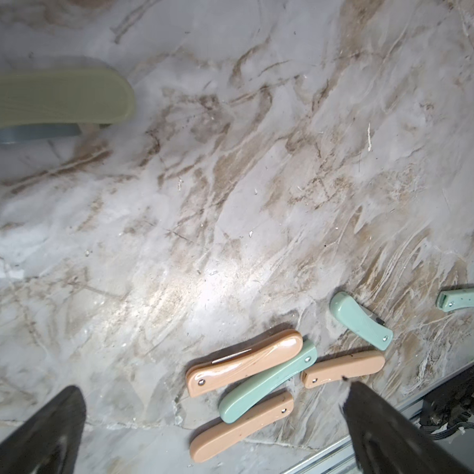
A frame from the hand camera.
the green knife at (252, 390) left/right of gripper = right
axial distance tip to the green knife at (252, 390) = 8.1cm
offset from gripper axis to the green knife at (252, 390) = right by 3.1cm, down by 10.8cm
